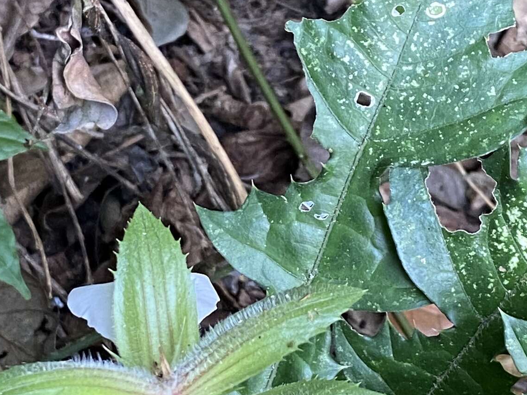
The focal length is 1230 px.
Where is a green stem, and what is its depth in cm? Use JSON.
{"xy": [229, 11], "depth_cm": 42.4}
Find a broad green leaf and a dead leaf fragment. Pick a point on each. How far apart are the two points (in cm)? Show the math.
Broad green leaf: at (401, 98), depth ≈ 34.2 cm
Dead leaf fragment: at (77, 83), depth ≈ 35.2 cm
Difference in the image plane ≈ 9.2 cm
Depth difference = 35.2 − 34.2 = 1.0 cm
Straight-line distance = √(difference in the image plane² + depth difference²) = √(9.2² + 1.0²) = 9.3 cm
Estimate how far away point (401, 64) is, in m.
0.34
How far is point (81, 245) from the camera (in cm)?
40.7
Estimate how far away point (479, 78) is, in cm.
33.6
